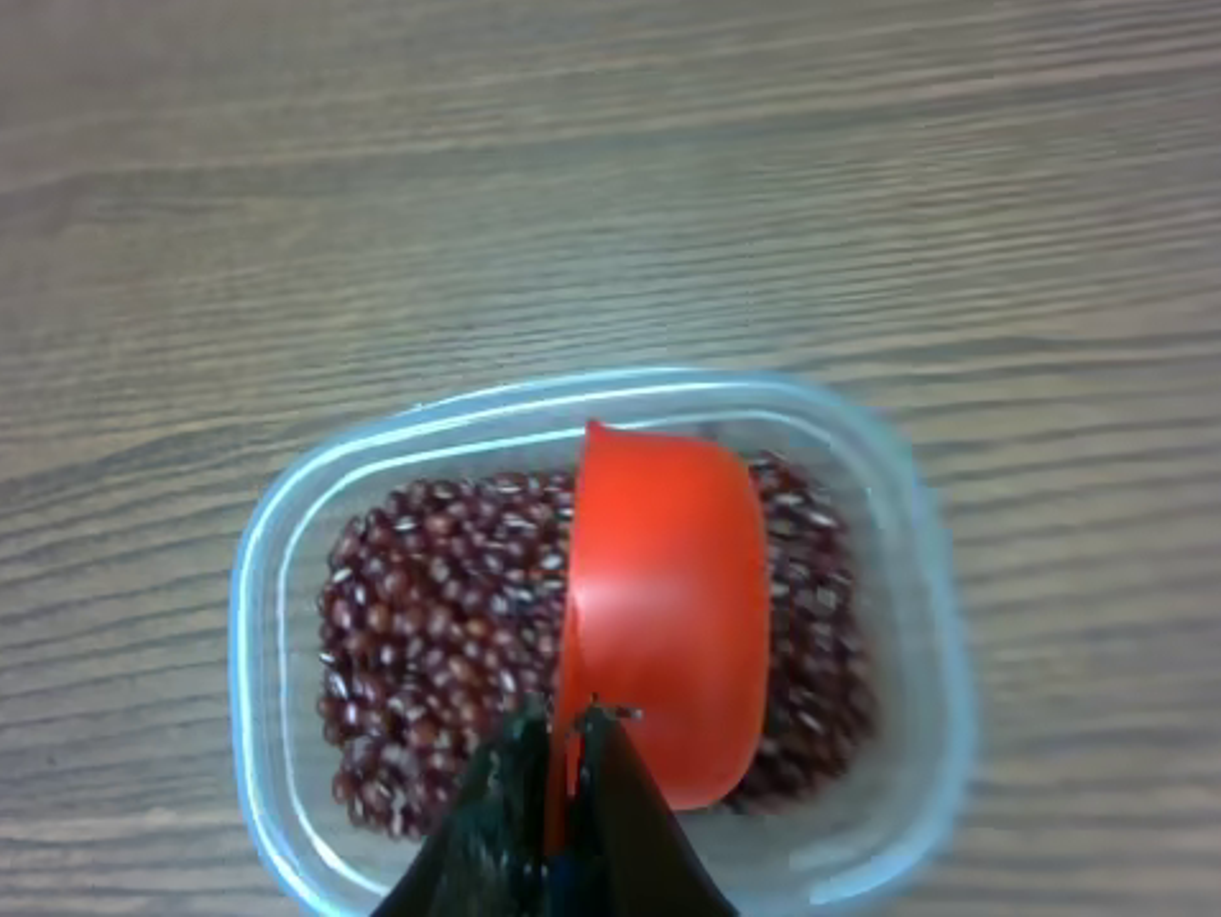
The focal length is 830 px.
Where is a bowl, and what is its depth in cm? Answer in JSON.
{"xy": [816, 856], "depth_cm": 17.3}
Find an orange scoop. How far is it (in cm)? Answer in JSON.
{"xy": [667, 563], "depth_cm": 12.0}
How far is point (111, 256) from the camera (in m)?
0.289
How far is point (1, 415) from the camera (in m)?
0.282
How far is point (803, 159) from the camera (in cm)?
26.9
